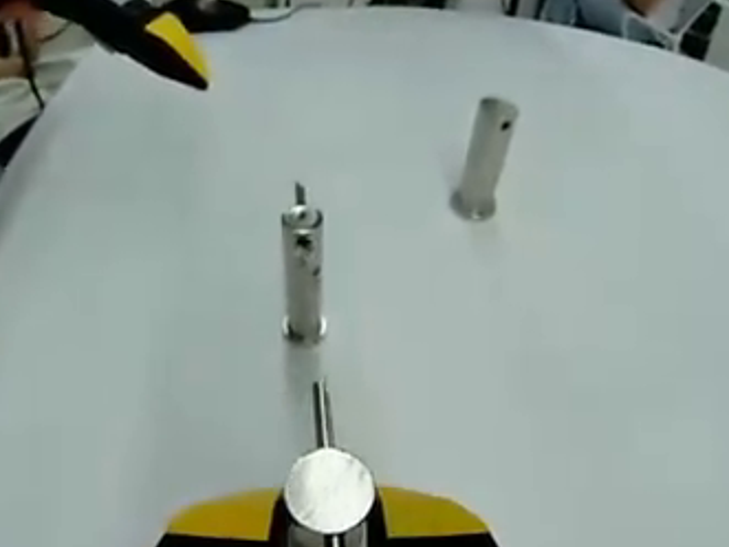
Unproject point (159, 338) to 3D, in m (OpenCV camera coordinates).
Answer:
(-0.086, 0.027, 0.182)

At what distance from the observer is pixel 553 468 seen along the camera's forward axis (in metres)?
0.159

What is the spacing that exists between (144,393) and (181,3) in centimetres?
43.1

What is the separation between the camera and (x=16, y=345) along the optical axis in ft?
0.556

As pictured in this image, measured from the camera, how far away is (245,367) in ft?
0.583

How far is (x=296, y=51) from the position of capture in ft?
1.256

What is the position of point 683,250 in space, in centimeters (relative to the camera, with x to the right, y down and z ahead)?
(20.9, -1.6, 25.2)

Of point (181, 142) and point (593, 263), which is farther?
point (181, 142)

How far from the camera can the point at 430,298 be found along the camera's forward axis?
209mm

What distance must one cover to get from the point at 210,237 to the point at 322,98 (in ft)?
0.515

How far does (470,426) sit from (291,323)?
8.1cm

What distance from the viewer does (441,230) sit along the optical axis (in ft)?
0.784

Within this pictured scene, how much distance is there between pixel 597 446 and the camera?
0.166 m

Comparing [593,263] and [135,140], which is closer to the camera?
[593,263]

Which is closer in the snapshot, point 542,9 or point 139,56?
point 139,56

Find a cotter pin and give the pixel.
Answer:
(322,406)

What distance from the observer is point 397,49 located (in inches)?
15.75
